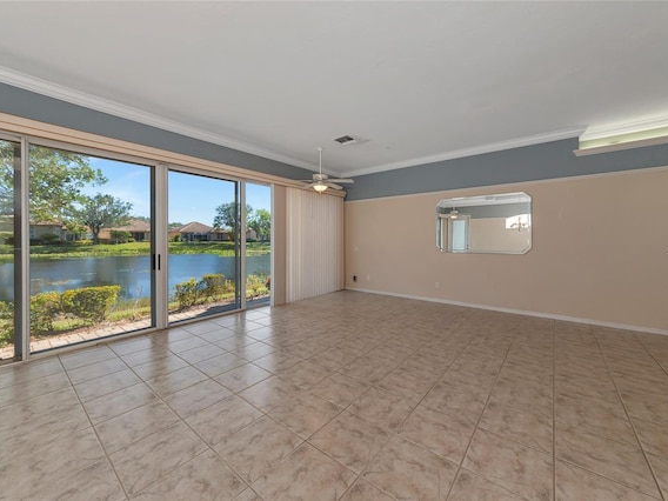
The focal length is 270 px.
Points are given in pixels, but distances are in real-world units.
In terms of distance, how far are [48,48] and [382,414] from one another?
4.30 m

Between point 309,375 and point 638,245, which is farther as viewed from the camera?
point 638,245

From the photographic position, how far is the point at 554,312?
15.0 ft

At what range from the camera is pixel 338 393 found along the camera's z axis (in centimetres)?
241

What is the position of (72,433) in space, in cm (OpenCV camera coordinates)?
(-183, 128, 190)

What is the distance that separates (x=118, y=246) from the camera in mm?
3654

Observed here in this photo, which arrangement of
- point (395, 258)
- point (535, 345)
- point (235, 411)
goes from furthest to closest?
point (395, 258)
point (535, 345)
point (235, 411)

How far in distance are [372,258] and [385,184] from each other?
181 cm

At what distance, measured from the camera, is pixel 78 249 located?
132 inches

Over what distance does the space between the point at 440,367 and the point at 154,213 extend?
4.25m

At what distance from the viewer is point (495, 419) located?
2.08m

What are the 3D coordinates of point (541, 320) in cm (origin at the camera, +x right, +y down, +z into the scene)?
(339, 114, 450)

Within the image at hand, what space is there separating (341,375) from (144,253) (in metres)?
3.27

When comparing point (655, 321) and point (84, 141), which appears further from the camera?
point (655, 321)

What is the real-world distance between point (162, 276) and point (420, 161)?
5282 mm

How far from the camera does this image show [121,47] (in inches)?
96.4

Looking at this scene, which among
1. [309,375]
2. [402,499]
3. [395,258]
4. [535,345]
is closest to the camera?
[402,499]

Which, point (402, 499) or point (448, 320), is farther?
point (448, 320)

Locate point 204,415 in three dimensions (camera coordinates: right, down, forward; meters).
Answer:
(-1.01, 1.28, 2.11)

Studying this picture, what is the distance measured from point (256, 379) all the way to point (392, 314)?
9.48 feet

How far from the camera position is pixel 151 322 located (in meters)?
3.98

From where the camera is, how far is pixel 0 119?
8.70ft

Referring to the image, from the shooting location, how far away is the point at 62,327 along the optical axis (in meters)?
3.32
